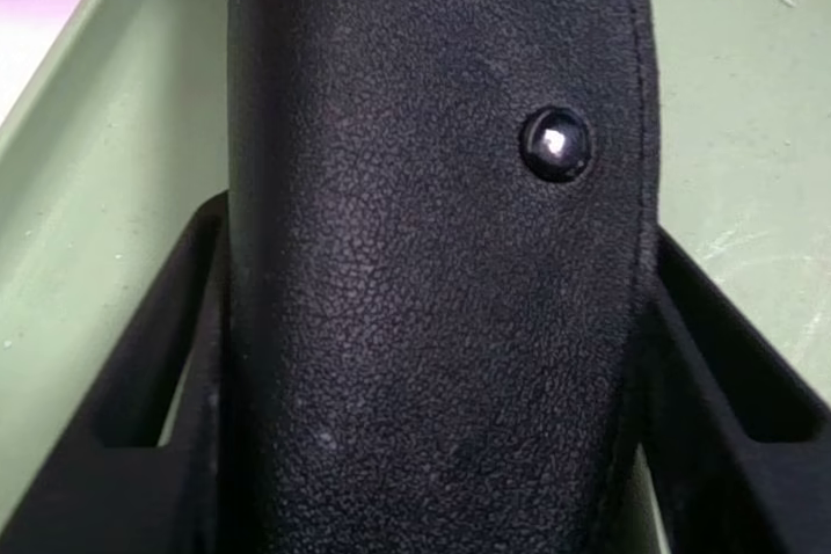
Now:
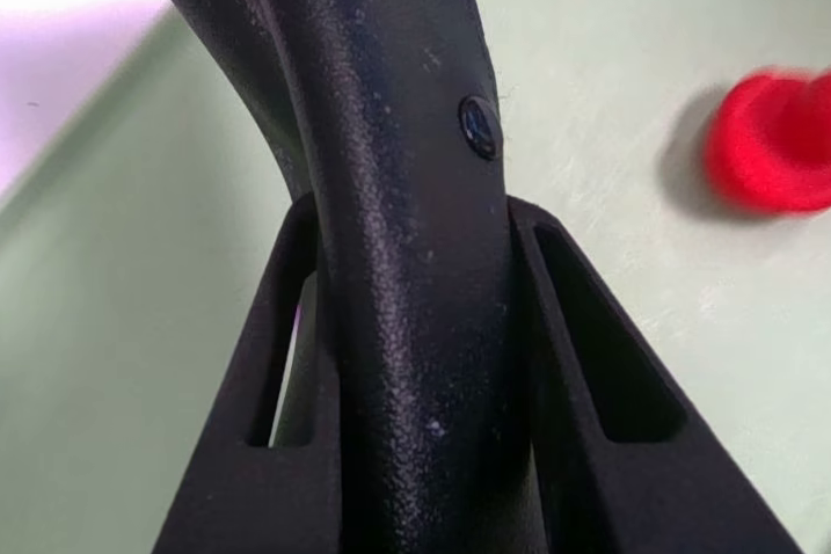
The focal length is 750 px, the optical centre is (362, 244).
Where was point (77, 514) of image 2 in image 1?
out of view
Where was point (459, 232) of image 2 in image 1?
on the gripper
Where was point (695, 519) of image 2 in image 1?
on the gripper
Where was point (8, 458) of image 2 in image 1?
out of view
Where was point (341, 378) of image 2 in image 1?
on the gripper
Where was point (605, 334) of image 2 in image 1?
on the gripper
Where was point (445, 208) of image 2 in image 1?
on the gripper
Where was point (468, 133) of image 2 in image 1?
on the gripper
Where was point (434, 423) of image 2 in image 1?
on the gripper
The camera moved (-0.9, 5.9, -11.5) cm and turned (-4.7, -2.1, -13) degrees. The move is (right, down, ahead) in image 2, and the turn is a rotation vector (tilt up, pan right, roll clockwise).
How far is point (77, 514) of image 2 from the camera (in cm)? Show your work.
Match in image 1: out of view, so can't triangulate
Estimated depth ~ 22.1 cm
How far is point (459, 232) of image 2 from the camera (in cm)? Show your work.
Match in image 1: it moves with the camera, so can't triangulate
Estimated depth ~ 9.2 cm
